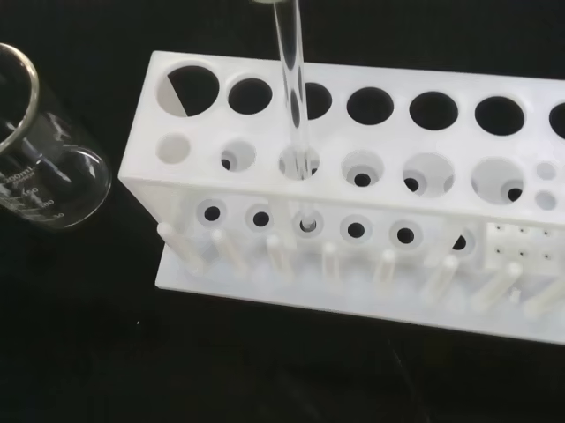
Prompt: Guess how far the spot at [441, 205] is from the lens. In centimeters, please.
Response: I'd estimate 22.5 centimeters.

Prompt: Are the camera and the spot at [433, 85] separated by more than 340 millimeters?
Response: No

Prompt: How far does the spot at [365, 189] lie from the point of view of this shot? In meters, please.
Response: About 0.231 meters.

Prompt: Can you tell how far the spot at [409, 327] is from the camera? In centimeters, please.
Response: 29.5 centimeters, roughly.

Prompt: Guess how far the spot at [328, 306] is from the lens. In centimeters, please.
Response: It's roughly 29.8 centimeters from the lens.

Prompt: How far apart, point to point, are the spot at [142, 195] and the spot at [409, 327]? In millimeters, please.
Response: I get 158 millimeters.

